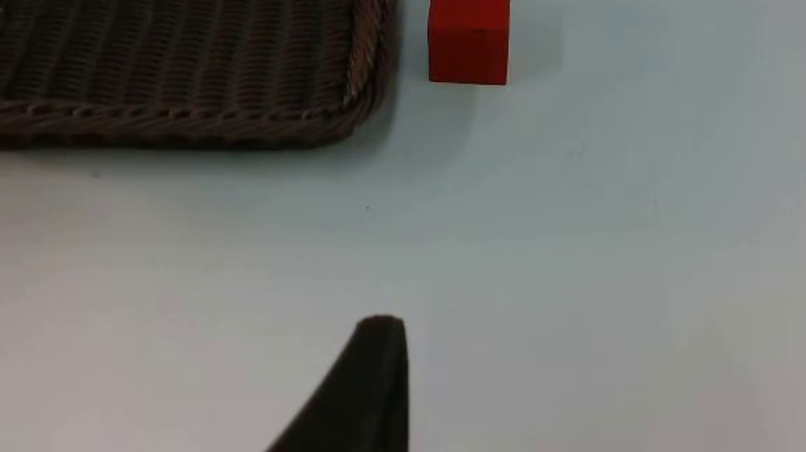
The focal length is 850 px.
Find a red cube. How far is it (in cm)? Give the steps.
Position in the image: (468, 27)
Endpoints: (428, 28), (509, 28)
Apparent span = 509 - 428 = 81 px
Physical span ≈ 4.7 cm
Depth = focal length × physical span / apparent span = 850 × 4.7 / 81 = 49.3 cm
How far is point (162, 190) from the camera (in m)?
0.48
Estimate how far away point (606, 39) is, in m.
0.55
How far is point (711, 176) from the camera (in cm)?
47.5
